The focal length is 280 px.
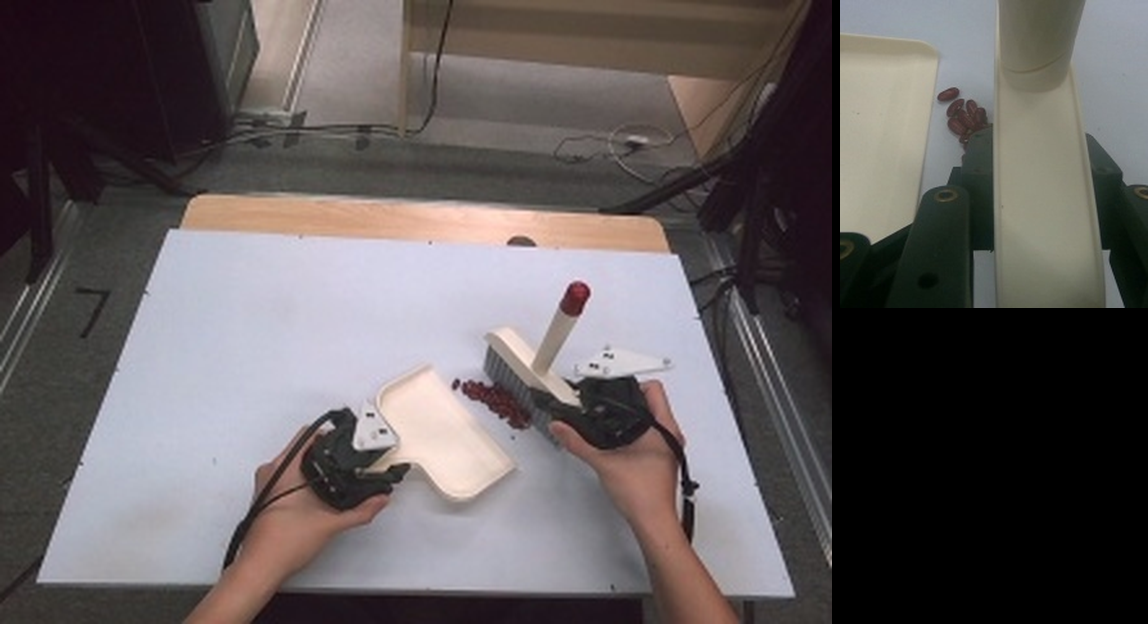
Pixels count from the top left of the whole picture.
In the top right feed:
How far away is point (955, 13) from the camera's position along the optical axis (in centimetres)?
25.2

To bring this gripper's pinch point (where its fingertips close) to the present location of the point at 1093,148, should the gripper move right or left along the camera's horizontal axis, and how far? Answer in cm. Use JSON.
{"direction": "right", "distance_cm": 1.8}

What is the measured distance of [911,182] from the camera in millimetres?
174

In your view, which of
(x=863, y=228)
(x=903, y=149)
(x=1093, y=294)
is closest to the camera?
(x=1093, y=294)

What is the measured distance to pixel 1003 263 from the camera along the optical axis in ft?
0.22

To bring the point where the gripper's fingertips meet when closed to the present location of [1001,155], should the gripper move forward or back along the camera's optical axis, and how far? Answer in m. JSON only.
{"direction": "back", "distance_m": 0.032}

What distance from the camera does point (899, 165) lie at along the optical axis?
0.591ft

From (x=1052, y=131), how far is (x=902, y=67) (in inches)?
6.95

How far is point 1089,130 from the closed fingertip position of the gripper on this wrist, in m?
0.09

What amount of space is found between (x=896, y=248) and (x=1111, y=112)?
0.17m

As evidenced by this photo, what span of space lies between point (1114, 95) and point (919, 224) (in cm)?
17.7

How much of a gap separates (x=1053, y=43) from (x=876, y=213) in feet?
0.46

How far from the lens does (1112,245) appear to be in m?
0.08

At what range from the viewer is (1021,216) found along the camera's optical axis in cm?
7.2

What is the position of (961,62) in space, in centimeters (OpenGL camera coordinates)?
(-2.5, 7.2, -22.1)

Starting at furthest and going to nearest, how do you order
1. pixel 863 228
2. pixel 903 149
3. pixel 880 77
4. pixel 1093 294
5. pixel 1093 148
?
1. pixel 880 77
2. pixel 903 149
3. pixel 863 228
4. pixel 1093 148
5. pixel 1093 294

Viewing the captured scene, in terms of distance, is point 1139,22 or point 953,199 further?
point 1139,22

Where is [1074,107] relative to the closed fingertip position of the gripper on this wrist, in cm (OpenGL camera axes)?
(1.0, 2.1, 2.7)

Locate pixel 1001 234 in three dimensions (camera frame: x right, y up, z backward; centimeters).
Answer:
(0.2, -2.0, -7.0)

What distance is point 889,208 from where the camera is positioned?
0.546 feet

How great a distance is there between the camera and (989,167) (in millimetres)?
84

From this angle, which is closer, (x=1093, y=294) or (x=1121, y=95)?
(x=1093, y=294)

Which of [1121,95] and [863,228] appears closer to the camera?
[863,228]

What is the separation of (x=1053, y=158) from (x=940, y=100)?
0.14 meters

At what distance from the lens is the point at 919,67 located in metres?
0.22

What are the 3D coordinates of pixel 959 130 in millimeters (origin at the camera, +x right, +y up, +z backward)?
(-22, 16, -187)
